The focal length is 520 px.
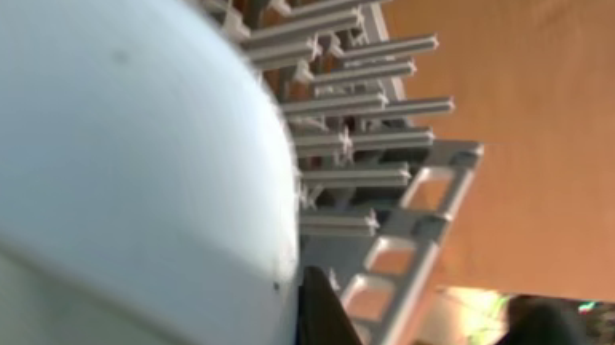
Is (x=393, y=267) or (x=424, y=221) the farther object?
(x=424, y=221)

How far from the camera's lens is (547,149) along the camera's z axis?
20.36 inches

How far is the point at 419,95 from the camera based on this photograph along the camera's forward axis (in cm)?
55.5

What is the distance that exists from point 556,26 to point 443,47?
0.10 metres

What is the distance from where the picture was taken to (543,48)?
1.554 feet

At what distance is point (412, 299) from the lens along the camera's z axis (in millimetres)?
313

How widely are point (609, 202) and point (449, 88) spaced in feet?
0.60

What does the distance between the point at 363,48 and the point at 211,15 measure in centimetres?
15.7

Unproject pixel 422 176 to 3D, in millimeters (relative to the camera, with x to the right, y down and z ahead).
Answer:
(90, 2, 418)

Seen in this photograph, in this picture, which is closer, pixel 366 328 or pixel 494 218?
pixel 366 328

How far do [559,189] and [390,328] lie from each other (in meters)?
0.32

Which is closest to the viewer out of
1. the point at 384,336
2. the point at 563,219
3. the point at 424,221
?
the point at 384,336

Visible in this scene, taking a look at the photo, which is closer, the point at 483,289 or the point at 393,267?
the point at 393,267

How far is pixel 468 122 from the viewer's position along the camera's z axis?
544 millimetres

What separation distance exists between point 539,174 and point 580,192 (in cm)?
4.0

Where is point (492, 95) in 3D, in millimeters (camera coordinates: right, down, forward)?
(182, -77, 517)

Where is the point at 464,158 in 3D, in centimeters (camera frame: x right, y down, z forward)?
(12.7, -1.2, 43.2)

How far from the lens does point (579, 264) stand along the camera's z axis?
0.56 metres

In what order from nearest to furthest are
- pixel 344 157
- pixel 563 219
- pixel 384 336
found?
pixel 384 336, pixel 344 157, pixel 563 219

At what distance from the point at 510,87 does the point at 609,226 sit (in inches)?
6.52

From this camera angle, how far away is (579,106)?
19.01 inches

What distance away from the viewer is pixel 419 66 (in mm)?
538

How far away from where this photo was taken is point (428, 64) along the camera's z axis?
21.00 inches
